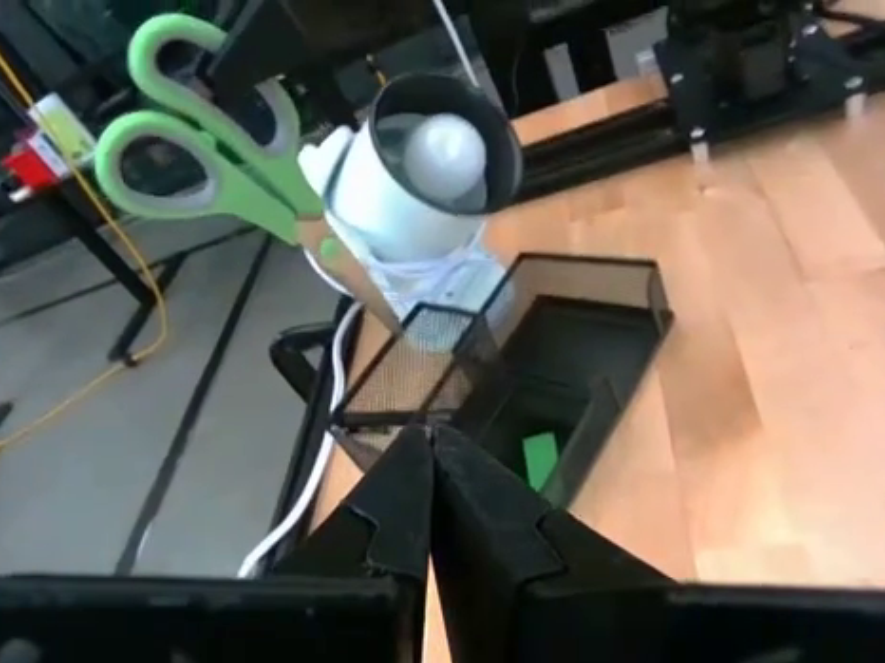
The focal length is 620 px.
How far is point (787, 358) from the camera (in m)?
0.356
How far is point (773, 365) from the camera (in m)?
0.357
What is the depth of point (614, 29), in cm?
75.5
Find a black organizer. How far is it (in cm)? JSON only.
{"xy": [546, 352], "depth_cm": 43.7}
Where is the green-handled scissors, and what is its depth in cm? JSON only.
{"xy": [255, 189], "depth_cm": 25.3}
